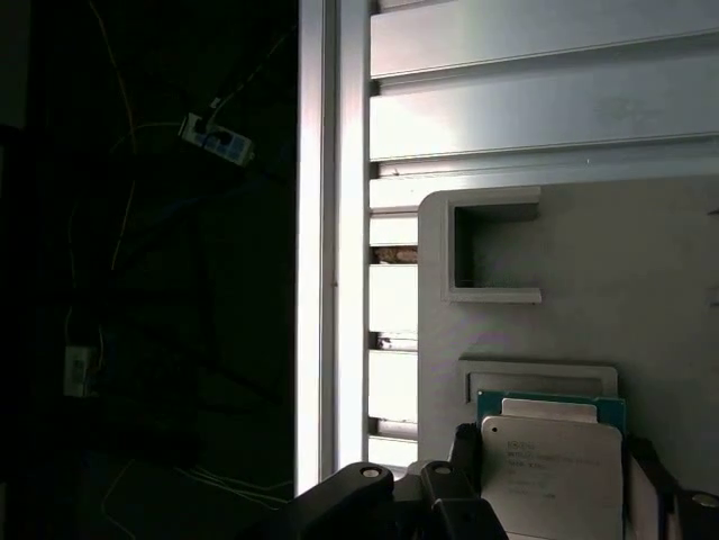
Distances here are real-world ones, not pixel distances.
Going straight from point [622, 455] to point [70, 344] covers 6ft.
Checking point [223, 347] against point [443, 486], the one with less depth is point [443, 486].
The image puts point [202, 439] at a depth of 4ft.
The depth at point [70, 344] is 5ft.
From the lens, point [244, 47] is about 4ft away.
